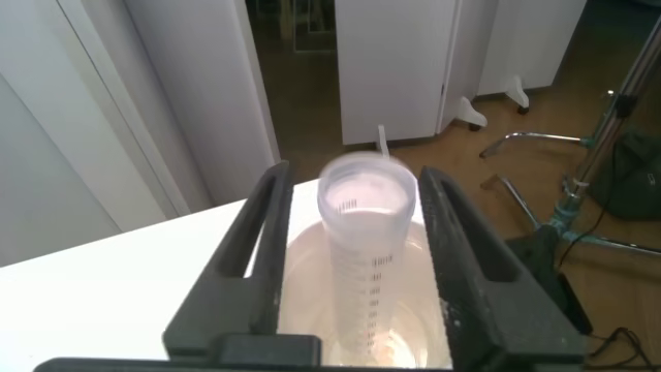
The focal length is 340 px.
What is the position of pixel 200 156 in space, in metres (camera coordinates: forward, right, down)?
(1.056, -0.401, -0.104)

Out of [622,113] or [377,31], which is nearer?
[622,113]

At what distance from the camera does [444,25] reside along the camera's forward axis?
110.6 centimetres

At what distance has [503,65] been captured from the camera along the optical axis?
1.51m

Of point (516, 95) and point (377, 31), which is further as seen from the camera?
point (516, 95)

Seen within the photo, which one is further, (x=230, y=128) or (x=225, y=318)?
(x=230, y=128)

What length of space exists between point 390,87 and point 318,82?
77.5 centimetres

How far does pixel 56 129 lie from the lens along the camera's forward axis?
0.67m

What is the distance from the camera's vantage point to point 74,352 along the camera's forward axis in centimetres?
20.4

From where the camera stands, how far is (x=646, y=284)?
90.1 cm

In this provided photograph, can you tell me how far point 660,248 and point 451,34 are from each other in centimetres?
90.7

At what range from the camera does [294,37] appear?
90.07 inches

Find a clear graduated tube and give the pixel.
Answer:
[364, 258]

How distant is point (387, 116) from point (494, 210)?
522mm

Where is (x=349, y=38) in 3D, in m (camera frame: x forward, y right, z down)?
(1.116, 0.072, -0.503)

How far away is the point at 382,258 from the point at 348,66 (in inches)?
45.51

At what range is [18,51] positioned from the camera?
1.842 feet

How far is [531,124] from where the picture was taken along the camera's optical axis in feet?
4.75
